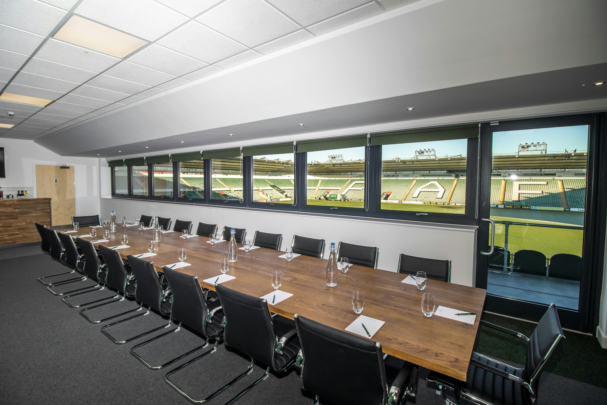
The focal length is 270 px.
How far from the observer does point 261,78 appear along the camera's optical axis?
319 cm

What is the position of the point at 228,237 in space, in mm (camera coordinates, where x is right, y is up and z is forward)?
(-1255, -587, 4516)

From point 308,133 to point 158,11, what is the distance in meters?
2.99

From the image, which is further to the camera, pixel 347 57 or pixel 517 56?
pixel 347 57

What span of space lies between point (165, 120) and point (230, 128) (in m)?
1.32

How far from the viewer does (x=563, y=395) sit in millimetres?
2115

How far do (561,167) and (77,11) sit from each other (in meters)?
5.07

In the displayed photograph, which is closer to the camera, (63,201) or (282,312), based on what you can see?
(282,312)

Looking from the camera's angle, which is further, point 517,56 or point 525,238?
point 525,238

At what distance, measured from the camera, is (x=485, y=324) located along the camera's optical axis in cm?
190

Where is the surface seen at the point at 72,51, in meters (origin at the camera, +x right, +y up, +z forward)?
(-2.48, 1.62, 2.89)

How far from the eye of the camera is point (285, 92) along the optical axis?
325 centimetres

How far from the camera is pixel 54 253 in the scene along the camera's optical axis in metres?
4.33

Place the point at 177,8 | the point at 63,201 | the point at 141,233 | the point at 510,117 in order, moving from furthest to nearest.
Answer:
the point at 63,201, the point at 141,233, the point at 510,117, the point at 177,8

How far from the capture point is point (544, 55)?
199 cm

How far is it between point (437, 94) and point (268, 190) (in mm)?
3921

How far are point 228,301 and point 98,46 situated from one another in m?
2.97

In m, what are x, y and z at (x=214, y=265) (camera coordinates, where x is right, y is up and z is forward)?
(-0.94, -0.66, 2.82)

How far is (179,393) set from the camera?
210 centimetres

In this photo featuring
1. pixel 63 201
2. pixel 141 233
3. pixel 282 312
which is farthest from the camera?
pixel 63 201

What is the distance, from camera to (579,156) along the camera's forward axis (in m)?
3.00

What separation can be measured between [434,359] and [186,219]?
22.6 ft

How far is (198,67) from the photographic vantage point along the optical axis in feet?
10.7
